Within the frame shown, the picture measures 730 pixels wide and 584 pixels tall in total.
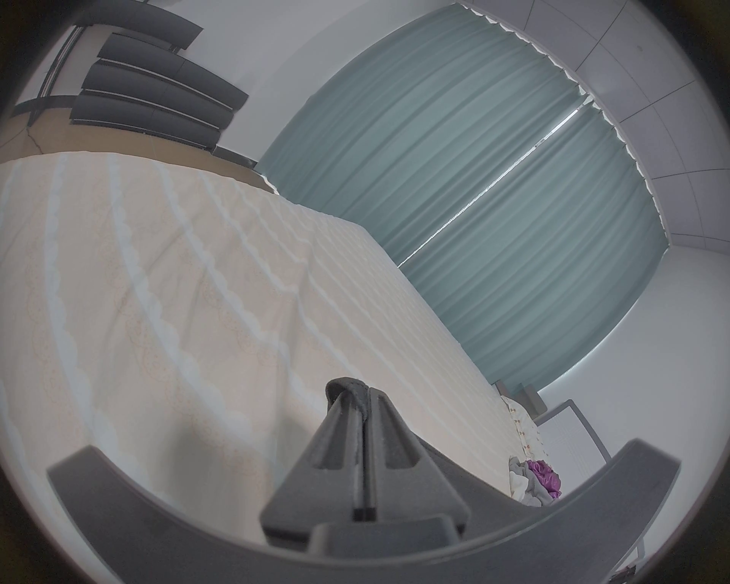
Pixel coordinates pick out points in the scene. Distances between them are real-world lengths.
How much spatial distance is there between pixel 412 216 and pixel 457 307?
28.60 inches

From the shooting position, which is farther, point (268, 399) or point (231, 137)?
point (231, 137)

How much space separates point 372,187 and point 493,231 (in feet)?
2.990

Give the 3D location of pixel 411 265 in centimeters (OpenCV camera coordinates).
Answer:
(33.2, -18.8, 136.4)

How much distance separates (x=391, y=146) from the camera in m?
1.241

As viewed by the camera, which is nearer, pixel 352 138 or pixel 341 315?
pixel 341 315

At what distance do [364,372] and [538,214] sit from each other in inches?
62.57

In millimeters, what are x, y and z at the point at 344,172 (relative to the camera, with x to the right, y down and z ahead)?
(-158, -914, 1371)

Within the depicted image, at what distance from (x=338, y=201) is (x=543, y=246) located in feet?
5.093

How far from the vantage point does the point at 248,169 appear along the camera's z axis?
158.8 cm

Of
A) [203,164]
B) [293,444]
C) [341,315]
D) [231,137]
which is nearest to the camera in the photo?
[293,444]

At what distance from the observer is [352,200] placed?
4.562 feet

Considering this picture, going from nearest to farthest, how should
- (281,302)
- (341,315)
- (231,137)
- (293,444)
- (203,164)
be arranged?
(293,444) → (281,302) → (341,315) → (203,164) → (231,137)

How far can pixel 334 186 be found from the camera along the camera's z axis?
141.0 cm

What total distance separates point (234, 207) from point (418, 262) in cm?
123.4

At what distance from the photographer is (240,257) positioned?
0.220 metres

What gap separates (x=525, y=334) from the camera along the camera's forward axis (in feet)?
4.117

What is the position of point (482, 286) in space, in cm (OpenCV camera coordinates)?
(83.5, -4.1, 127.1)

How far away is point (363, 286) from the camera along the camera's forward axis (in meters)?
0.492

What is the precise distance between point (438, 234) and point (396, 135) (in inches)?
31.80

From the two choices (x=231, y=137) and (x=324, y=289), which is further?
(x=231, y=137)

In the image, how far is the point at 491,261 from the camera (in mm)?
1221

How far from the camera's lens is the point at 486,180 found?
1.110 metres
